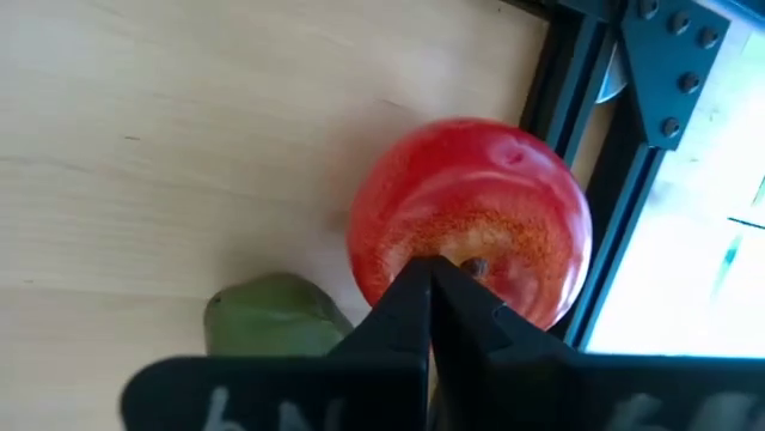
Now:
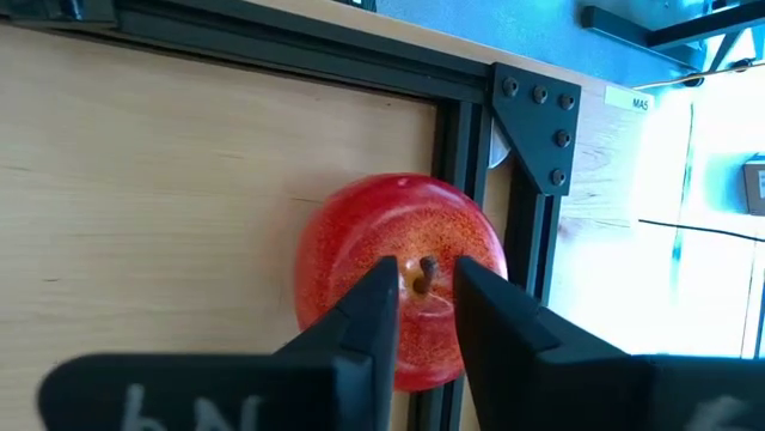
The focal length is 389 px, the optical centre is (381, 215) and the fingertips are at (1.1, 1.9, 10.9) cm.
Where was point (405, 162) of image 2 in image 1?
[501, 83]
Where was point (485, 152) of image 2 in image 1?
[597, 83]
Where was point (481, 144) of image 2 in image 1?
[594, 72]
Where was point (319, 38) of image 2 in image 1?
out of view
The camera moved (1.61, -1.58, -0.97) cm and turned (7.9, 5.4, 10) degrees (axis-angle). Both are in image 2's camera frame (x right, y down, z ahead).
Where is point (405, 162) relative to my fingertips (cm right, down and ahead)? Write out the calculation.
In image 1: (501, 83)
Lens distortion: small
Without the rotation = (501, 83) rotated by (-7.9, -5.4, -10) degrees = (440, 128)
Parallax in x = 440 - 405 = 35 px
Pixels from centre = 440 - 381 = 59 px
Depth = (focal length × move right - pixels from centre × move ahead) / parallax = (389 × 1.61 - 59 × (-0.97)) / 35 = (626.29 - (-57.23)) / 35 = 683.52 / 35 = 19.5 cm
Right of the camera = (x - centre x) × depth / focal length = (405 - 381) × 19.5 / 389 = 1.2 cm
Down from the camera = (y - centre y) × depth / focal length = (162 - 215) × 19.5 / 389 = -2.7 cm
From the fingertips = (right, down, depth) - fingertips = (1.2, -2.7, 19.5) - (1.1, 1.9, 10.9) = (0.1, -4.6, 8.6) cm
Between the fingers? no
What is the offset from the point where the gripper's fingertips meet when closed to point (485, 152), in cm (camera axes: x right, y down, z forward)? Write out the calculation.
In image 1: (597, 83)
Lens distortion: small
Without the rotation = (597, 83) rotated by (-7.9, -5.4, -10) degrees = (525, 115)
Parallax in x = 525 - 485 = 40 px
Pixels from centre = 525 - 381 = 144 px
Depth = (focal length × move right - pixels from centre × move ahead) / parallax = (389 × 1.61 - 144 × (-0.97)) / 40 = (626.29 - (-139.68)) / 40 = 765.97 / 40 = 19.1 cm
Right of the camera = (x - centre x) × depth / focal length = (485 - 381) × 19.1 / 389 = 5.1 cm
Down from the camera = (y - centre y) × depth / focal length = (152 - 215) × 19.1 / 389 = -3.1 cm
From the fingertips = (right, down, depth) - fingertips = (5.1, -3.1, 19.1) - (1.1, 1.9, 10.9) = (4.0, -5.0, 8.2) cm
Between the fingers? no
